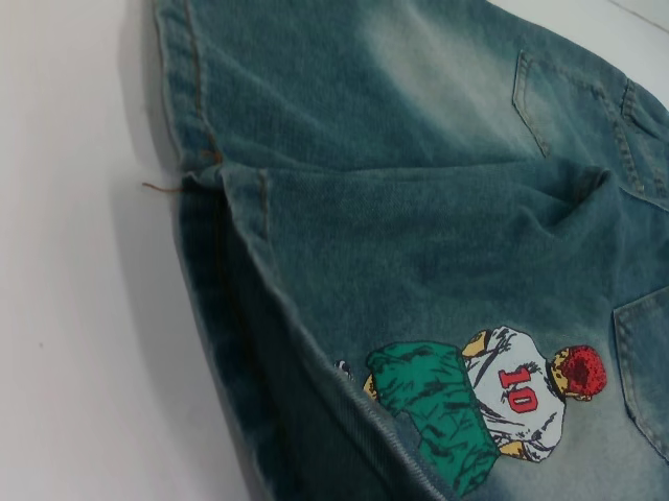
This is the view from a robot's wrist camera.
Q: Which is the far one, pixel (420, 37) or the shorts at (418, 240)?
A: pixel (420, 37)
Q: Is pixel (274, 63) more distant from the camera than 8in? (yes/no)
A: yes
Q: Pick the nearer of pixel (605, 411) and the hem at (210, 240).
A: the hem at (210, 240)
